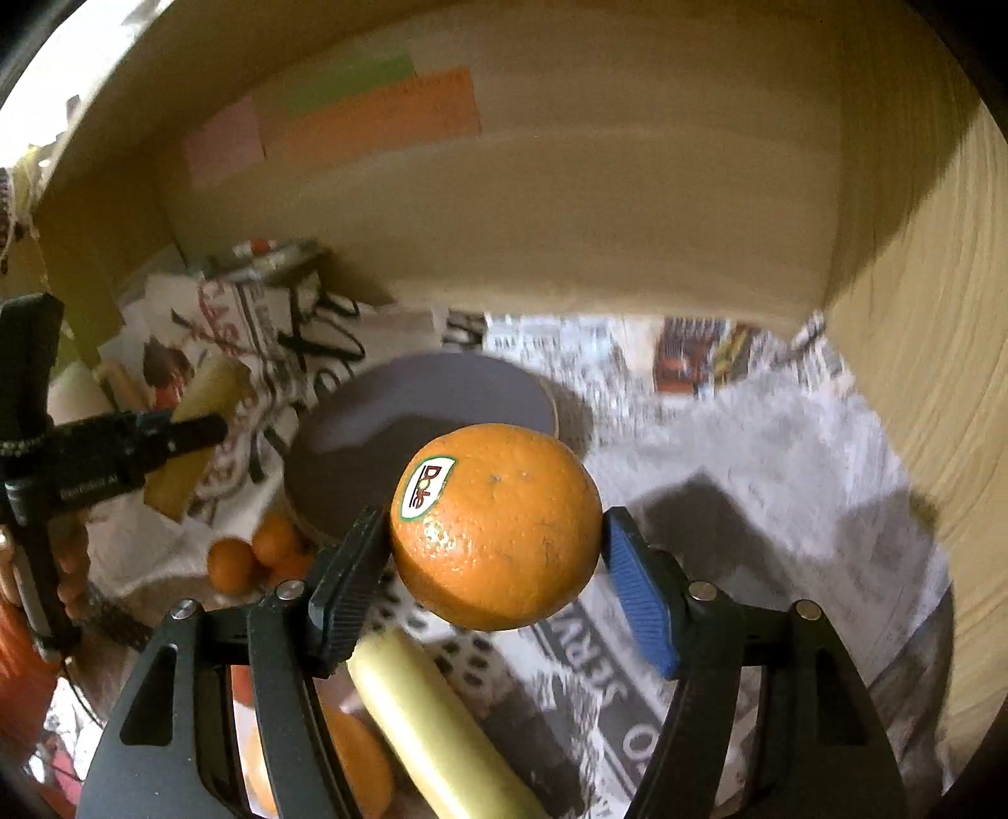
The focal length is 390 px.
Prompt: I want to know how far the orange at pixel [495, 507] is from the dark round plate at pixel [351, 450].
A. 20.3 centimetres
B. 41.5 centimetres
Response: A. 20.3 centimetres

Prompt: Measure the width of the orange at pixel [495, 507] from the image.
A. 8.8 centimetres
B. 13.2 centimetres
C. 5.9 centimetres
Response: C. 5.9 centimetres

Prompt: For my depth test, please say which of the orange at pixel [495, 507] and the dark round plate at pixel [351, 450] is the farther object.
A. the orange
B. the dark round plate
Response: B. the dark round plate

